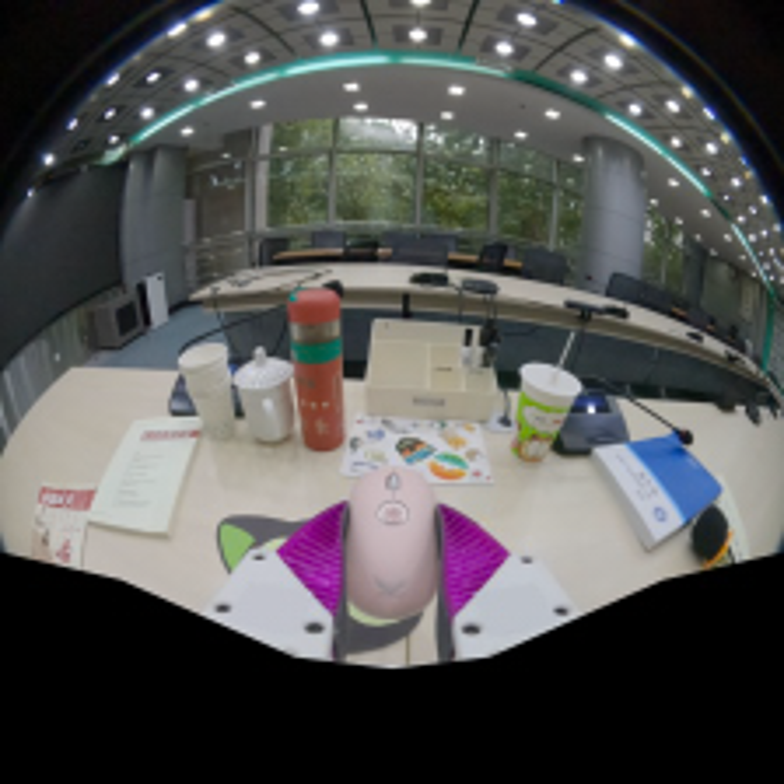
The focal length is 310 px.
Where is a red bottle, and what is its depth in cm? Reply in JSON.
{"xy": [313, 313], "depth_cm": 33.7}
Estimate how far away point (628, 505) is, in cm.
31.2
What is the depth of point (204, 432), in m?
0.435
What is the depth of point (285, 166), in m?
3.668
